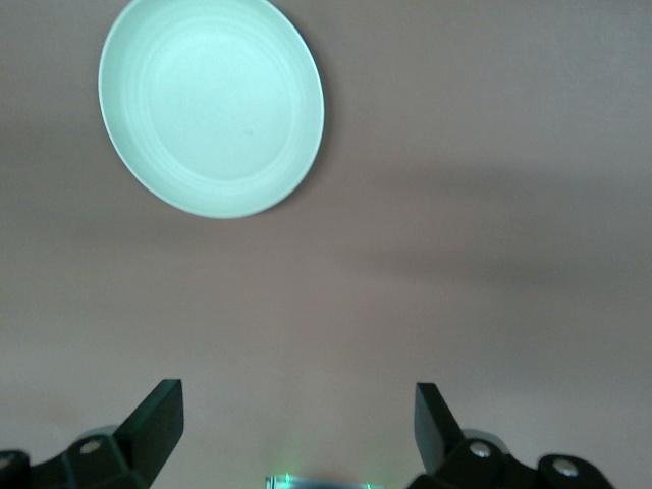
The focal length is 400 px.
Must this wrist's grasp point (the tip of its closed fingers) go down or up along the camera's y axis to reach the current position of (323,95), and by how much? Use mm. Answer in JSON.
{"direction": "up", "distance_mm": 210}

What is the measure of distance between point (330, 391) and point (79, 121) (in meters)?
0.447

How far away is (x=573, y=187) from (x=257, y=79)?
35.5 cm

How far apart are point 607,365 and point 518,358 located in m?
0.117

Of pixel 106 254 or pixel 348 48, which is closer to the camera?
pixel 348 48

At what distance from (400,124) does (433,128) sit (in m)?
0.034

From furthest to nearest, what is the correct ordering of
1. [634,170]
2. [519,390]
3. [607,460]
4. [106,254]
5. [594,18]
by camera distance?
[607,460] > [519,390] > [106,254] > [634,170] > [594,18]

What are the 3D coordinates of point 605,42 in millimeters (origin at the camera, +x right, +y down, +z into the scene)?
(266, -196, 375)

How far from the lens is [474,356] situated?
51.1 centimetres

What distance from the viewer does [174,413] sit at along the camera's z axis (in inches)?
5.65

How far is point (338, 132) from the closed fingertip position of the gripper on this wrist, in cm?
30.9

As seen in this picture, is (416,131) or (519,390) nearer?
(416,131)

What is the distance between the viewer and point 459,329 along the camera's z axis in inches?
19.58

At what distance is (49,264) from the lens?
0.486 metres

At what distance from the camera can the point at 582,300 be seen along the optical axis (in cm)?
47.5

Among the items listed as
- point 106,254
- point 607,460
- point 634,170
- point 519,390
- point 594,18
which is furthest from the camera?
point 607,460

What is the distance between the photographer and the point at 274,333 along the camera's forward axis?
0.510 meters

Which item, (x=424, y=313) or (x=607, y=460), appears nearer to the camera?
(x=424, y=313)

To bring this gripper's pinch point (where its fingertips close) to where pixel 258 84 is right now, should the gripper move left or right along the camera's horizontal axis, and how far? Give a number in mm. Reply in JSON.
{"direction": "left", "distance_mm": 60}

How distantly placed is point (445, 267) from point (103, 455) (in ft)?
1.364

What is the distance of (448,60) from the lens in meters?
0.386

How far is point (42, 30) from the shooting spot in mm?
391

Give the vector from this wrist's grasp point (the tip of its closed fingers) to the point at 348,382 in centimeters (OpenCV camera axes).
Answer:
(3.8, 12.5, 37.1)

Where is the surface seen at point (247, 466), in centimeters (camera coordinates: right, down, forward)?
(-12.5, 33.8, 60.2)

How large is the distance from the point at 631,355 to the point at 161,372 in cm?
62.1

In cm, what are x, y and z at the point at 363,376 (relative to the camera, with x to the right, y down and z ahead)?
(4.7, 17.5, 53.0)

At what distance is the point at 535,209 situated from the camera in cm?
43.7
